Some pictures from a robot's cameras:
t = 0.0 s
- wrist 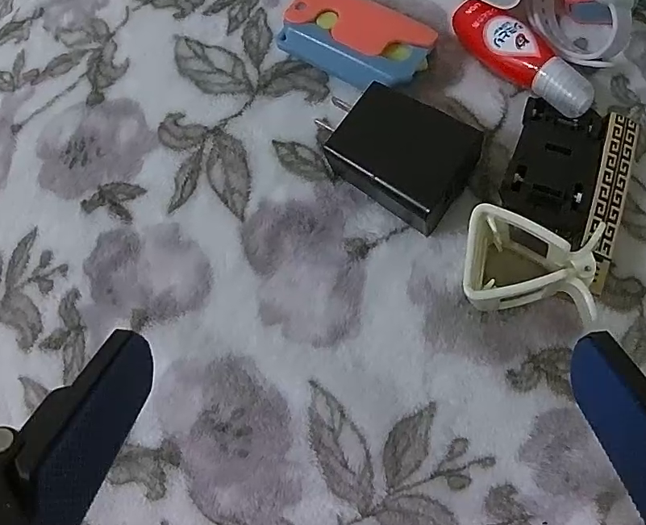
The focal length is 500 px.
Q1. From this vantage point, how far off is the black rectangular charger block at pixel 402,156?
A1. 17.4cm.

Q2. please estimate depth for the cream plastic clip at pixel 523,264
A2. 16.4cm.

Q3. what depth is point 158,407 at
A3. 19.2cm.

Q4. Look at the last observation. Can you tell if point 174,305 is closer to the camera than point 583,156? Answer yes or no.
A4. No.

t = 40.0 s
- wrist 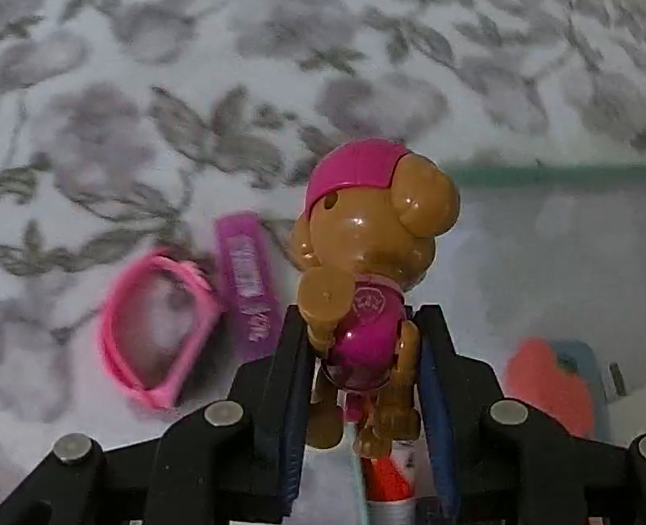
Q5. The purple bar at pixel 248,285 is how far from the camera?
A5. 20.7cm.

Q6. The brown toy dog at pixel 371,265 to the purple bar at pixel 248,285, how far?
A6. 10.2cm.

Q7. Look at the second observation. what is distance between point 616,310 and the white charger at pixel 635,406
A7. 6.1cm.

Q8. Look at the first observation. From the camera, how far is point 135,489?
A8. 18.7cm.

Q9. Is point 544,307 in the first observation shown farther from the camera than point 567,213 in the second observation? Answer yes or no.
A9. No.

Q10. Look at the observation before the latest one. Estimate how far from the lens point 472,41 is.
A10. 19.1cm.

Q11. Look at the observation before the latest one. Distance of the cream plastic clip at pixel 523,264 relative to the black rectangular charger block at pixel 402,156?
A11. 5.8cm.

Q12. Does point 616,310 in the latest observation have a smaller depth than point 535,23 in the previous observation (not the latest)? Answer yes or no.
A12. No.

